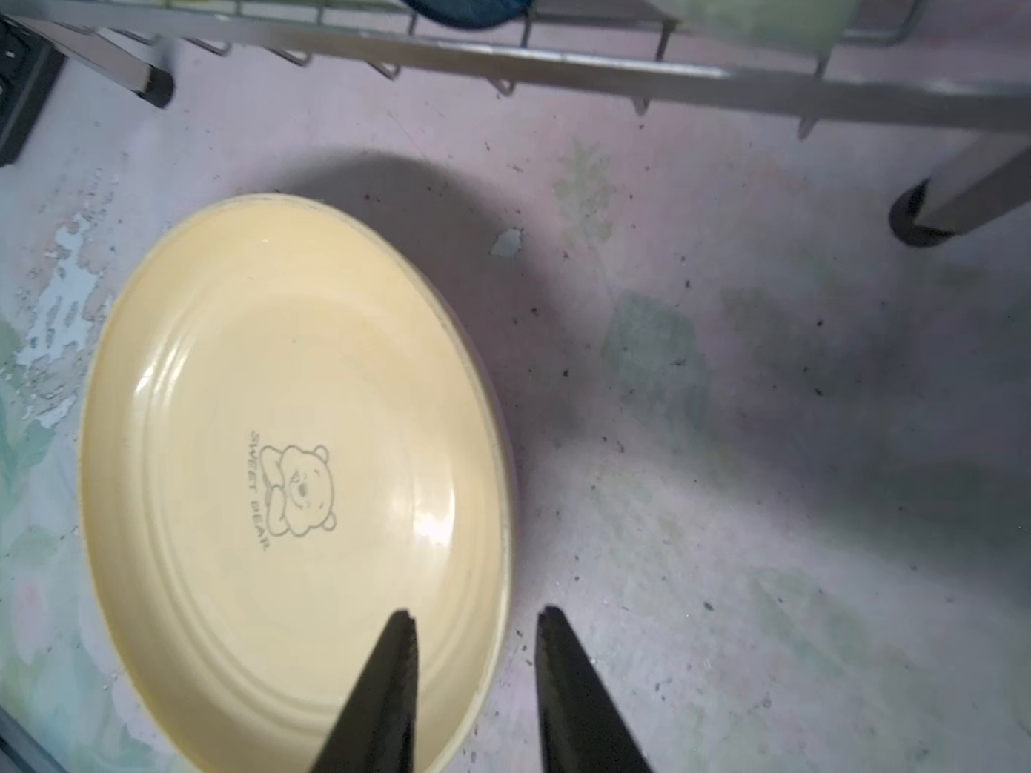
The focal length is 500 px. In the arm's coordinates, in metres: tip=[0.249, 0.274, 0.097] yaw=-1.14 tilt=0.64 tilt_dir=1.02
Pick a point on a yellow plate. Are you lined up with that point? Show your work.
Yellow plate: pixel (296, 462)
Going straight down, the gripper lands at: (558, 517)
Offset right in the image ≈ -0.102 m
Offset up in the image ≈ 0.014 m
Image right, in the arm's axes = (cos(yaw), sin(yaw)) = (cos(-1.14), sin(-1.14)) = (0.418, -0.909)
Image up, in the arm's axes = (-sin(yaw), cos(yaw)) = (0.909, 0.418)
Move = offset right * image right + offset up * image up = -0.102 * (0.418, -0.909) + 0.014 * (0.909, 0.418) = (-0.030, 0.099) m
Goal = tip + move = (0.249, 0.274) + (-0.030, 0.099) = (0.219, 0.373) m
Distance to move = sqrt((-0.030)^2 + 0.099^2) = 0.103 m
Lined up (within 0.02 m)? 0.103 >= 0.02, so no
